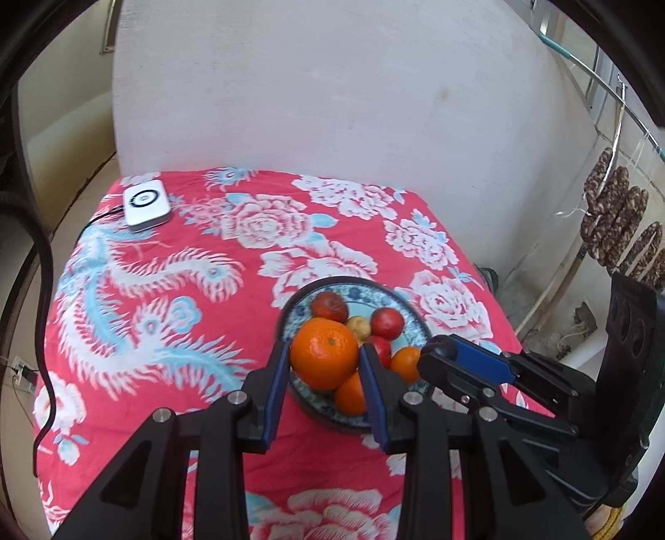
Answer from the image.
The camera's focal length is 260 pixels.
Do you think the orange at 324,353 or point 294,424 is closer to the camera? -> The orange at 324,353.
What depth would a depth sensor at the camera report for point 154,97? -> Around 22.4cm.
Is point 360,298 at less than 30cm from the camera? -> Yes.
Give me the range from the camera to point 166,244. -> Around 23.9cm.
Camera-to-point 493,184 range? -> Around 50.0cm.
Which one is more distant from the lens: point 346,178 or point 200,420? -> Point 346,178.
